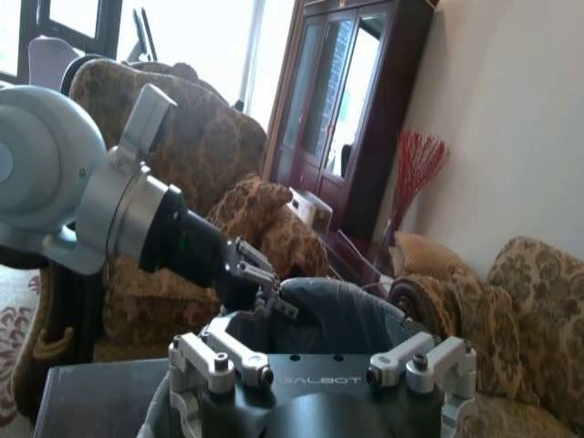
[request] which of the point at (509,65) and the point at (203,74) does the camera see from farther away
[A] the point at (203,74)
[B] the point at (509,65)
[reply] [A] the point at (203,74)
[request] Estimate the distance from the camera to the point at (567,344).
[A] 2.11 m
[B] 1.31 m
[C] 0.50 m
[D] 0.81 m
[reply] [B] 1.31 m
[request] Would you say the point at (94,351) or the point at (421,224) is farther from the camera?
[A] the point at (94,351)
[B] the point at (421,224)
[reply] [B] the point at (421,224)
